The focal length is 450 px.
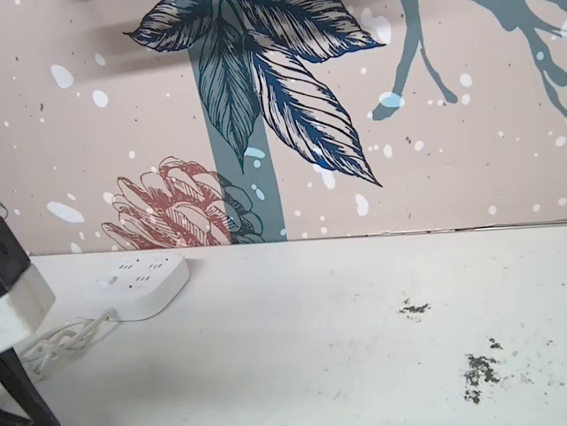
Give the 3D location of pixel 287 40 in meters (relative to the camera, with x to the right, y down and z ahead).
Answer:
(0.007, -0.197, 0.552)

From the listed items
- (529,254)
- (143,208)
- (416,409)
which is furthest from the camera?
(143,208)

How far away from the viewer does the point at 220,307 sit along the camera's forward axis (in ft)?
1.629

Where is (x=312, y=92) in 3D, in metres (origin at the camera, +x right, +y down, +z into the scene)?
(0.039, -0.142, 0.566)

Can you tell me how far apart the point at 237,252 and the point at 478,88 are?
35.2cm

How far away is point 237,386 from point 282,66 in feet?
1.172

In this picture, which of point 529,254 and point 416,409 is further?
point 529,254

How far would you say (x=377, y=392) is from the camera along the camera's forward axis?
344mm

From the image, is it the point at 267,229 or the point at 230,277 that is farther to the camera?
the point at 267,229

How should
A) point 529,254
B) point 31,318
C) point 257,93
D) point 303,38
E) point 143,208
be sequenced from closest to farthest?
1. point 31,318
2. point 529,254
3. point 303,38
4. point 257,93
5. point 143,208

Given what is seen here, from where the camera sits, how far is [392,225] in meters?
0.594

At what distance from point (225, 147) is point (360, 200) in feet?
0.648

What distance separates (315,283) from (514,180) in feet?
0.880

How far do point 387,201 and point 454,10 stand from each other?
0.226m

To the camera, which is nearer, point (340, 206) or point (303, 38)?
point (303, 38)

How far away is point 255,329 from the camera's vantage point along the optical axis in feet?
1.467

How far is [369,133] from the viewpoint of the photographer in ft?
1.844

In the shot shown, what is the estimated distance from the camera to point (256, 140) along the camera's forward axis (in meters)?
0.612

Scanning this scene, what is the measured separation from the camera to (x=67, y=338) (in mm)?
509

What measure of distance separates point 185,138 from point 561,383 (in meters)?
0.516

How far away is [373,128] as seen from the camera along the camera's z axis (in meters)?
0.559

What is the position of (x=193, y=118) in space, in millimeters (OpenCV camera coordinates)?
(-119, -121, 628)

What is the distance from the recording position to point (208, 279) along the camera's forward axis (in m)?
0.554
